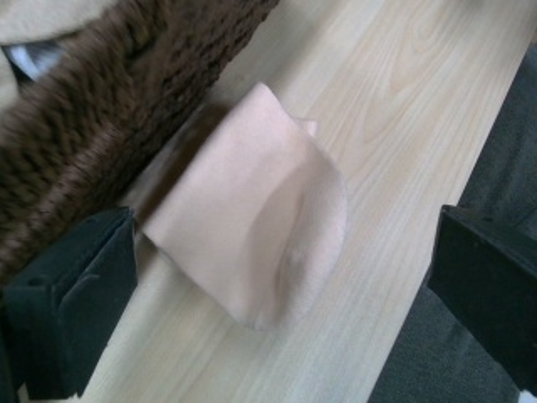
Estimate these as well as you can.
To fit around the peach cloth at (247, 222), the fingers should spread 7 centimetres.
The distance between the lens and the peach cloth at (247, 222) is 15 centimetres.
